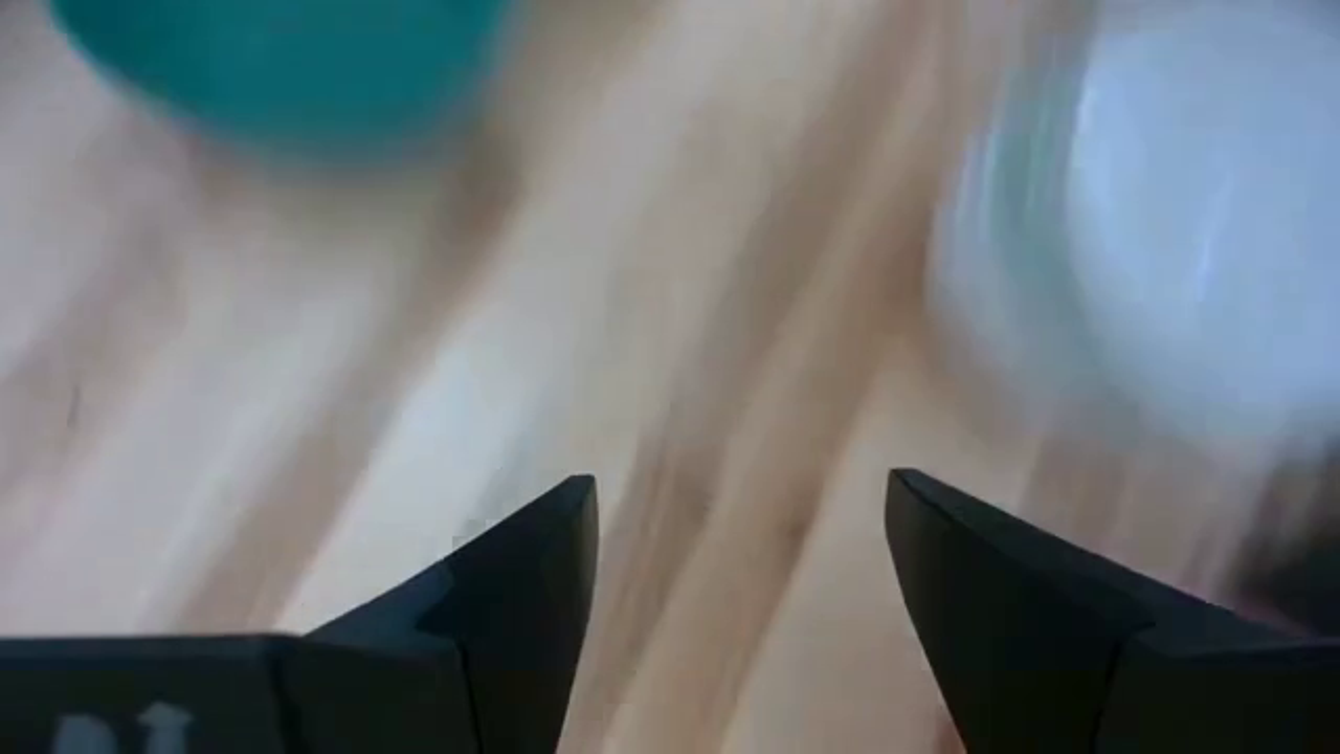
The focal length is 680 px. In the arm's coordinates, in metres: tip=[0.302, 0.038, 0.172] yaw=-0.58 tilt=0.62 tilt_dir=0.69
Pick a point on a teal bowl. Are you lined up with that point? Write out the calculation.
Teal bowl: at (319, 76)
Where the gripper would land, going straight down: (614, 530)
Error right in the image: about -0.127 m
Error up in the image: about 0.181 m
Image right, in the arm's axes = (cos(yaw), sin(yaw)) = (cos(-0.58), sin(-0.58)) = (0.836, -0.548)
Image up, in the arm's axes = (-sin(yaw), cos(yaw)) = (0.548, 0.836)
Move = error right * image right + error up * image up = -0.127 * (0.836, -0.548) + 0.181 * (0.548, 0.836) = (-0.007, 0.221) m
Target = tip + move = (0.302, 0.038) + (-0.007, 0.221) = (0.295, 0.259) m
Distance to move = sqrt((-0.007)^2 + 0.221^2) = 0.221 m
Lined up (within 0.02 m)? 0.221 >= 0.02, so no
